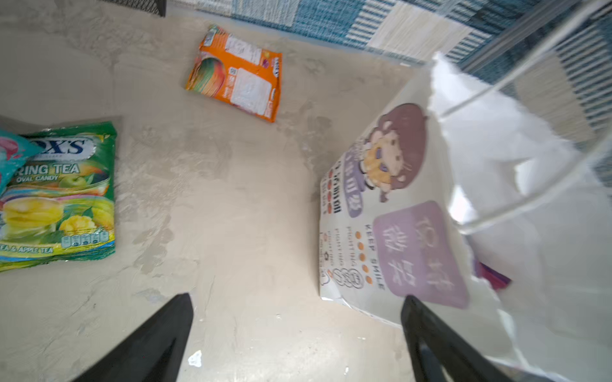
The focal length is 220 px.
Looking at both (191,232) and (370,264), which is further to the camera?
(191,232)

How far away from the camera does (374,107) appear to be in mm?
512

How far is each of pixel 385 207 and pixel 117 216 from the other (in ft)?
1.10

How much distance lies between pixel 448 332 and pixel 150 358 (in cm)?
9.5

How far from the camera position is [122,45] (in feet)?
1.07

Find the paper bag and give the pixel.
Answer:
[500, 147]

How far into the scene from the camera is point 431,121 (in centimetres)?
17.3

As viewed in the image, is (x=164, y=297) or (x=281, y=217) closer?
(x=164, y=297)

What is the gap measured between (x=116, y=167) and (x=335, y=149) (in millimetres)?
360

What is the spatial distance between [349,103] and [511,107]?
12.57 inches

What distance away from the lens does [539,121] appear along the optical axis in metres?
0.20

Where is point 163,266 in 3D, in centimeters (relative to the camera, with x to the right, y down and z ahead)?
(-19.2, 9.5, 28.5)

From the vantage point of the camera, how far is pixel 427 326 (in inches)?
3.30

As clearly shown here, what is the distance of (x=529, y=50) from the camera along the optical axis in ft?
1.86

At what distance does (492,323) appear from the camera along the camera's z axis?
0.14 meters

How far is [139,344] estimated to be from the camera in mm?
64

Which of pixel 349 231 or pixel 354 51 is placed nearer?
pixel 349 231

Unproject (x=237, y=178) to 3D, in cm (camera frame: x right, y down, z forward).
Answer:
(-11.3, -2.0, 34.8)
